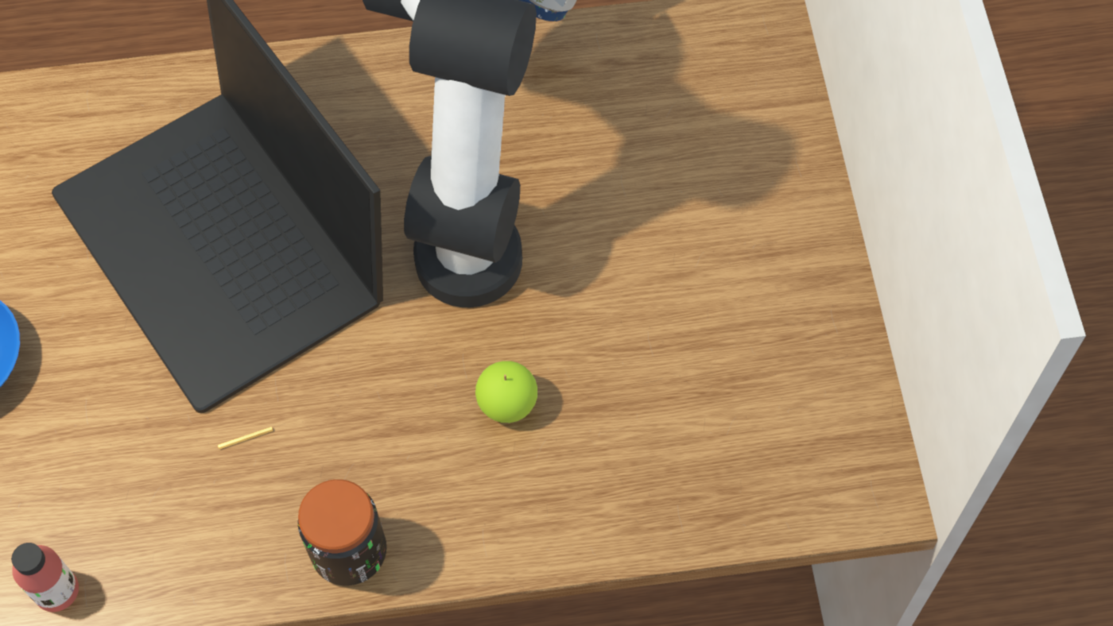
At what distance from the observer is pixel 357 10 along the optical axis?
2990mm

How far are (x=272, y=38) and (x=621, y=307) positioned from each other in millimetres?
1316

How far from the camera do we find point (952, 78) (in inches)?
59.56

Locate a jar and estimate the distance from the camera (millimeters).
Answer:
[342, 532], 1647 millimeters

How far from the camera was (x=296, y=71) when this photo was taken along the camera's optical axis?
2.043 m

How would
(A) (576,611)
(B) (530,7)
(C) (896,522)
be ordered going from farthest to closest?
(A) (576,611) → (C) (896,522) → (B) (530,7)

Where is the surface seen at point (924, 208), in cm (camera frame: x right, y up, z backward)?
(36.6, 10.4, -165.5)

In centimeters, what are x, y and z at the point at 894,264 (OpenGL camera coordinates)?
(36.6, 5.3, -179.6)

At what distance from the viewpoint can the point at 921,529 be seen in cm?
175.9

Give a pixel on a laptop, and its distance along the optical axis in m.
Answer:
(234, 225), 1.927 m

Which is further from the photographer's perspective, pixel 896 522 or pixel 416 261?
pixel 416 261

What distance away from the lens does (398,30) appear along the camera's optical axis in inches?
81.50

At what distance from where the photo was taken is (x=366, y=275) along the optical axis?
185.9cm

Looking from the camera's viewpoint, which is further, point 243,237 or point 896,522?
point 243,237

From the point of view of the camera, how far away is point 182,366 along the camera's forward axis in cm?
184.5

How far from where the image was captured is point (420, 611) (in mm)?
1742

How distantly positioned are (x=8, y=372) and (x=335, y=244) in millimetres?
385

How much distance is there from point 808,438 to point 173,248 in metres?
0.754

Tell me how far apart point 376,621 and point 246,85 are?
0.919 metres
